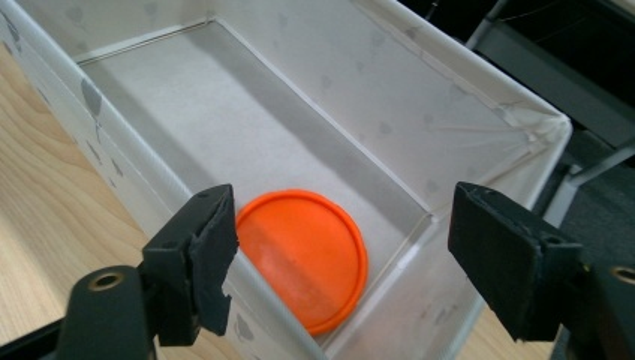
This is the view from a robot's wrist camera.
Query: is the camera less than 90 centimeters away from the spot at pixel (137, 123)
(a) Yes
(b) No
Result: (a)
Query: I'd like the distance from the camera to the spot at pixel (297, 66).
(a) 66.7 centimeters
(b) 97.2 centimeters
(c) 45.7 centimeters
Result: (c)
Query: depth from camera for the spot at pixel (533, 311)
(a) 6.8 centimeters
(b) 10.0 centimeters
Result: (a)
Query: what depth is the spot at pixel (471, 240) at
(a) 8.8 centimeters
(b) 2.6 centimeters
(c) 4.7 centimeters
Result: (a)
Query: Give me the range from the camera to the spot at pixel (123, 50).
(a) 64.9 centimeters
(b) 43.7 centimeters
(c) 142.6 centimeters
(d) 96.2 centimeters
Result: (b)
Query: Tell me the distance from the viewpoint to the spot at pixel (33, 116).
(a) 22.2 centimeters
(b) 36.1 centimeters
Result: (b)
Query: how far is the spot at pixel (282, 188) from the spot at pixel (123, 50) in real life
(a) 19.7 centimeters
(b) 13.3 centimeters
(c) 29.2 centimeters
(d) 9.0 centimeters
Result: (c)
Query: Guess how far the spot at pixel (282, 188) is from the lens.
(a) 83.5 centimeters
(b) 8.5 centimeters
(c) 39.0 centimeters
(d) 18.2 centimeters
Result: (c)
